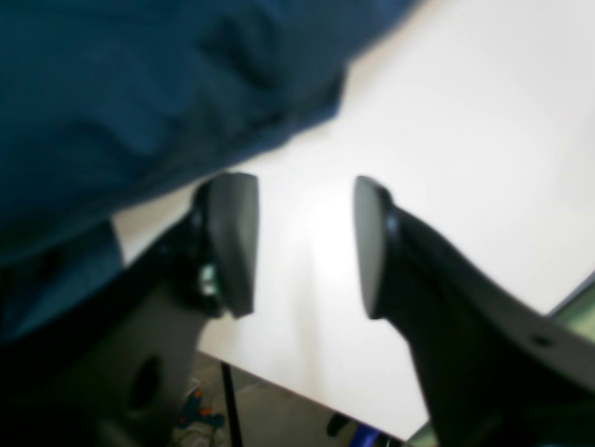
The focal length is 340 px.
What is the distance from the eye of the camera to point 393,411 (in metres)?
0.29

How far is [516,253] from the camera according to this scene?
0.785 feet

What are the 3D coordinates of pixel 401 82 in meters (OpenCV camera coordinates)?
(0.048, -0.065, 0.156)

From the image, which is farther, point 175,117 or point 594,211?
point 594,211

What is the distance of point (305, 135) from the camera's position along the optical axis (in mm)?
155

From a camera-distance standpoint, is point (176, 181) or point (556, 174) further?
point (556, 174)

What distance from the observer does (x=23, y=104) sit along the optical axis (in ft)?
0.41

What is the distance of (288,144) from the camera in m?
0.15

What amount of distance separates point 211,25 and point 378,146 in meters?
0.09

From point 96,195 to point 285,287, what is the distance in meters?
0.10

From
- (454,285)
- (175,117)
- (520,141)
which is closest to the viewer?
(454,285)

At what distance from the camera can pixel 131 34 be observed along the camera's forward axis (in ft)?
0.41

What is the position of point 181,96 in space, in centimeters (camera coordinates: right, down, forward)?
(-4.6, -5.0, 13.6)

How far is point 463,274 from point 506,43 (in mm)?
151

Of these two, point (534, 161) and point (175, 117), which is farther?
point (534, 161)

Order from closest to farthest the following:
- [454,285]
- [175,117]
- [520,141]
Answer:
1. [454,285]
2. [175,117]
3. [520,141]

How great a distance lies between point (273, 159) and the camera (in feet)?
0.51

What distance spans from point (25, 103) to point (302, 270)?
0.458 feet

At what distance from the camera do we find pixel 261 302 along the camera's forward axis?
0.19 m

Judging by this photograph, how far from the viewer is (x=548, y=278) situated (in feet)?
0.87

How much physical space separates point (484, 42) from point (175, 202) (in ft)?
0.54

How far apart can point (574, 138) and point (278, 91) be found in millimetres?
190

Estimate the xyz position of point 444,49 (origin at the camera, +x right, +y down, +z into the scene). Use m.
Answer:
(0.068, -0.080, 0.155)
